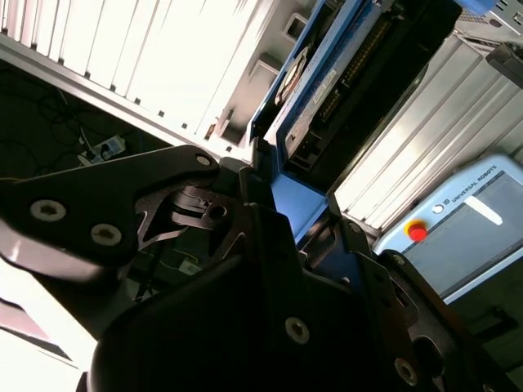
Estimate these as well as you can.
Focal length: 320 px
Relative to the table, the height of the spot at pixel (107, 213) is 43 centimetres.
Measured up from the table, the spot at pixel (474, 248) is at 4 centimetres.
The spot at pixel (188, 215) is 40 centimetres above the table.
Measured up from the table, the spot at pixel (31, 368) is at 29 centimetres.
